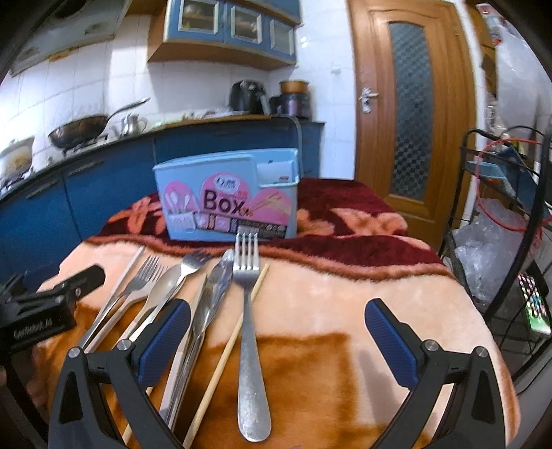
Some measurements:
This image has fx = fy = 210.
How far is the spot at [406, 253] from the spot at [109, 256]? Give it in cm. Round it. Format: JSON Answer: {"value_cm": 41}
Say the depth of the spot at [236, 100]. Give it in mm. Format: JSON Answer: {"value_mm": 1134}
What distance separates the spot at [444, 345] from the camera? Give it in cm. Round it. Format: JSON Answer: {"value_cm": 11}
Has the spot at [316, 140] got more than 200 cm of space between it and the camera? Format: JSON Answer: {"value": false}
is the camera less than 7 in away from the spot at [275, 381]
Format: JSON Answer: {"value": true}
